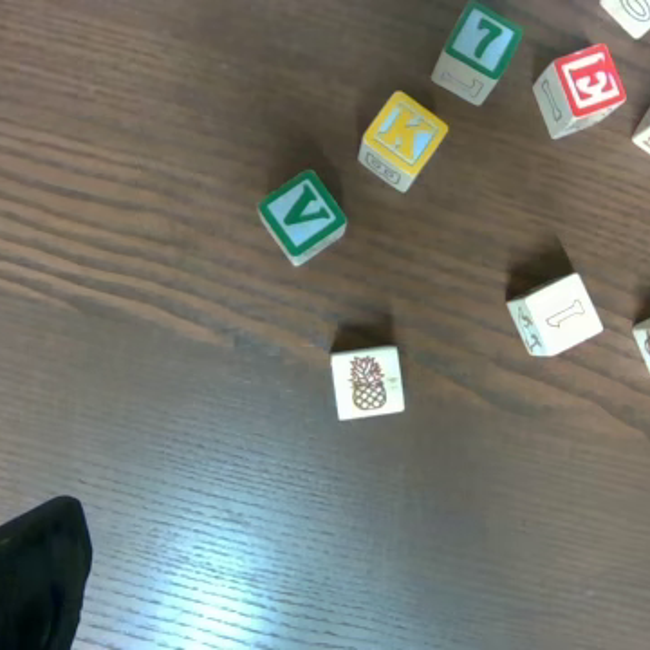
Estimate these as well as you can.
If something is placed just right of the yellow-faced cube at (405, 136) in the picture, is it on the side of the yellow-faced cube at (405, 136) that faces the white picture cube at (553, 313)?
yes

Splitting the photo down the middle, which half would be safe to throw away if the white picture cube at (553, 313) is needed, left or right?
left

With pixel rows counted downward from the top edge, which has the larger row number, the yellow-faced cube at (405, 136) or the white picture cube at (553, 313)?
the white picture cube

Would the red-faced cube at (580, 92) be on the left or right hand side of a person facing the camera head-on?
left

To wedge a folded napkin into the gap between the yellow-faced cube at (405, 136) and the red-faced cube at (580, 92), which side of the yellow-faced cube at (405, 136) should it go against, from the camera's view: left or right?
right

